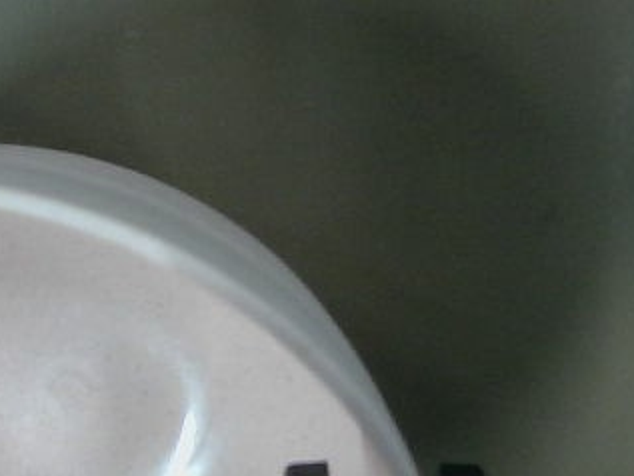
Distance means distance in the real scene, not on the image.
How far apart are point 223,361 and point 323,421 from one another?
0.080 ft

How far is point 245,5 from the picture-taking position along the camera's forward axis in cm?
17.3

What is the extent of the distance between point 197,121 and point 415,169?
45 mm

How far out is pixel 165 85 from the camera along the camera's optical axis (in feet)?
0.589

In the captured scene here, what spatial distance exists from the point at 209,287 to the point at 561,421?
109 mm

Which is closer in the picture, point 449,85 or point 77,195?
point 77,195

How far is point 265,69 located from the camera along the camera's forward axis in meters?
0.178

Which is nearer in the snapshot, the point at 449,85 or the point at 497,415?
the point at 449,85

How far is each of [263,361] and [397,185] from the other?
0.147 ft

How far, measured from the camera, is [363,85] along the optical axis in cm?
17.9

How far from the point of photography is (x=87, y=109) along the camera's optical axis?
182mm

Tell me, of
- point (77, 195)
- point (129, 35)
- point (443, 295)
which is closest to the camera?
point (77, 195)

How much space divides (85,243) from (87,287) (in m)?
0.012

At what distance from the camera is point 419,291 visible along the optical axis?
7.78 inches

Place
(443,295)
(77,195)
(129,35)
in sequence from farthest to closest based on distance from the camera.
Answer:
(443,295) → (129,35) → (77,195)

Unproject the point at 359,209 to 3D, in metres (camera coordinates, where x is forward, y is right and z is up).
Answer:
(0.190, 0.009, 0.006)

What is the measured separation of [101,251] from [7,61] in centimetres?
4.1

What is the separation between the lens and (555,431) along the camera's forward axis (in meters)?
0.212

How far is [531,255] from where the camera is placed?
0.637 feet

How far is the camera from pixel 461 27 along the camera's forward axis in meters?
0.174

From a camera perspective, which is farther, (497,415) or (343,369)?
(497,415)

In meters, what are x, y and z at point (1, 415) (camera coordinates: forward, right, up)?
(0.201, -0.068, -0.038)

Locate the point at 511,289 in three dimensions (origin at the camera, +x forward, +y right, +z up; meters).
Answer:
(0.197, 0.041, -0.011)
